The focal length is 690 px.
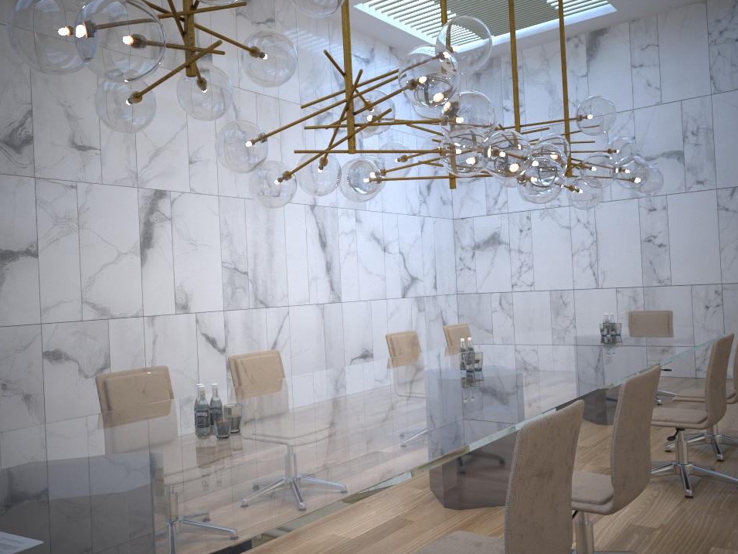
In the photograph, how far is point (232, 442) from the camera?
2.71 meters

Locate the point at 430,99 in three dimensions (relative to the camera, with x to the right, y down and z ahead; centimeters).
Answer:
(28, -81, 311)

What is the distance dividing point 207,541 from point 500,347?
473 centimetres

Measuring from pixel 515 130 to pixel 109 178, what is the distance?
3.73 m

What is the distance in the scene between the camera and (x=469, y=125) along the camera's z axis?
3315mm

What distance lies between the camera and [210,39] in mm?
7473

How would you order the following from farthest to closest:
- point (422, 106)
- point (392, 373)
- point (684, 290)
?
point (684, 290)
point (392, 373)
point (422, 106)

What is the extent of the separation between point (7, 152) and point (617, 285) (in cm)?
782

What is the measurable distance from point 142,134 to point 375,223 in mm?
3803

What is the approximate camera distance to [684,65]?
30.2 feet

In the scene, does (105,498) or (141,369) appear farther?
(141,369)

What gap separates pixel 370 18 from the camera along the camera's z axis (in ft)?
29.9

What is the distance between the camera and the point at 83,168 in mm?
6221

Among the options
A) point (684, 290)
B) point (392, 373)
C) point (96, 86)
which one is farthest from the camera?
point (684, 290)

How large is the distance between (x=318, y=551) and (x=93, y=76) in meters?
4.82

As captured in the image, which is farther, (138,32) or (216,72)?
(216,72)

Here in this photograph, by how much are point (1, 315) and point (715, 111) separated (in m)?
8.64

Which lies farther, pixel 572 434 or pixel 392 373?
pixel 392 373

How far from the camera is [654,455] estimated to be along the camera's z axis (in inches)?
210

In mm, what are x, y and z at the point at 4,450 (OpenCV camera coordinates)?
(-1474, 700, 2777)

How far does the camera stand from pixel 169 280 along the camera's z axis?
690 cm

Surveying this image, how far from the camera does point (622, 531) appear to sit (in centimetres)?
378

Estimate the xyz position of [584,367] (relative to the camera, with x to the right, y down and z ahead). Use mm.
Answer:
(1400, 587, 4438)
